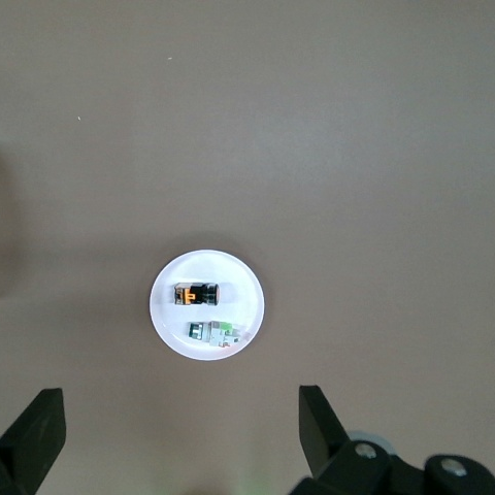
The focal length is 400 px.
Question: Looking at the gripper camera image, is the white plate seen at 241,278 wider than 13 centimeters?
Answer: Yes.

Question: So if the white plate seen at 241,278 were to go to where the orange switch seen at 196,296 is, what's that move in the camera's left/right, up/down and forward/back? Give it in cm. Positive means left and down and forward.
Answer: [7.2, 2.5, -2.5]

